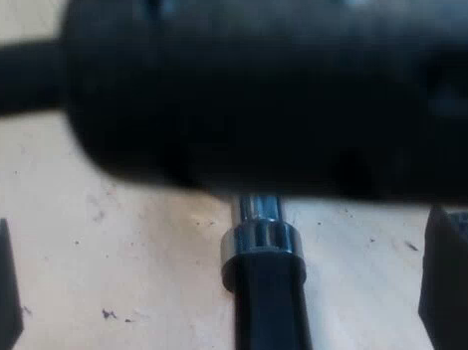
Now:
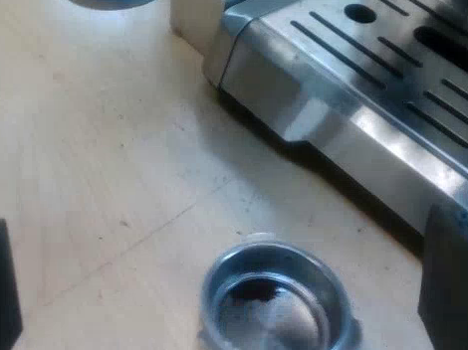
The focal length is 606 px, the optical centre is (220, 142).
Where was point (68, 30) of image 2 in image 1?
out of view
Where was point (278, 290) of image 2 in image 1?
hidden
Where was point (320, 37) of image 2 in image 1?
out of view
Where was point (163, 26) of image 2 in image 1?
out of view
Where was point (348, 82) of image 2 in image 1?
out of view
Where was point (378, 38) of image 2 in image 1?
out of view
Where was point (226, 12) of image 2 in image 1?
out of view
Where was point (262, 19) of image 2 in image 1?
out of view
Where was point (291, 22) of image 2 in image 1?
out of view
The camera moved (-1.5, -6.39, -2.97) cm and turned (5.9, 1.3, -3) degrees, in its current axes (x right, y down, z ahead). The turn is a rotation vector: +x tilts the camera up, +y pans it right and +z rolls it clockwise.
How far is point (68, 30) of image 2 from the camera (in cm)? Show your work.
Match in image 1: out of view, so can't triangulate
Depth ~ 40.4 cm
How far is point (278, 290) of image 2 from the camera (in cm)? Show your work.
Match in image 1: hidden, so can't triangulate
Depth ~ 27.2 cm
